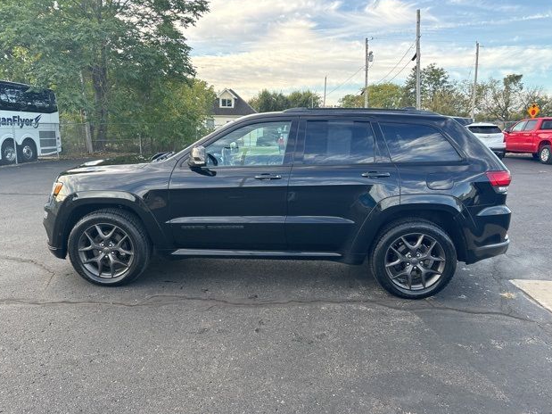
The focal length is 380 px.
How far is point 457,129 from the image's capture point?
3.82m

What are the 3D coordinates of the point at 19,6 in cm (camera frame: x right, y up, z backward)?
(-1031, 803, -1498)

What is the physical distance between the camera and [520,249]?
207 inches

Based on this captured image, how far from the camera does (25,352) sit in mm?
2795

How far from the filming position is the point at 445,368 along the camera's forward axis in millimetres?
2692

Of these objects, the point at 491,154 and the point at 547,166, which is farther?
the point at 547,166

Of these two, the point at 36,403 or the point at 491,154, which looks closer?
the point at 36,403

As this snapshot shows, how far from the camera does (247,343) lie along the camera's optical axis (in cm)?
296

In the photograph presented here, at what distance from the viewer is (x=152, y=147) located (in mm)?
19679

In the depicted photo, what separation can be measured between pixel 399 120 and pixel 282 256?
1821mm

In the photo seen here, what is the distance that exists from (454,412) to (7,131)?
17993 mm

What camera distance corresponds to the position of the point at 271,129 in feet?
12.6

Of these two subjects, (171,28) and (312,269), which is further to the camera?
(171,28)

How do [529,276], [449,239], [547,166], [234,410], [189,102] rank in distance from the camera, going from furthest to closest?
[189,102]
[547,166]
[529,276]
[449,239]
[234,410]

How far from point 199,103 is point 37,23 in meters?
11.2

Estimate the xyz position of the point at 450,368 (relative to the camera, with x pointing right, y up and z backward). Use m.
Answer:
(1.25, -1.15, -2.70)

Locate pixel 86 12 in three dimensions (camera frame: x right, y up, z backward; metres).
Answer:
(-8.57, 8.79, -16.94)

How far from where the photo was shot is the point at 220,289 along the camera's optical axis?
3.92 metres

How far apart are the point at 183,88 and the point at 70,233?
20.5 metres

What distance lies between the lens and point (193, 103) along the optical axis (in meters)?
23.2

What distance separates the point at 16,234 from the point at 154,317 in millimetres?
3858

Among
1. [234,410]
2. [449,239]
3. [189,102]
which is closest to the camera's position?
[234,410]

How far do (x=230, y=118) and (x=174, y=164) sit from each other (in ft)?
157
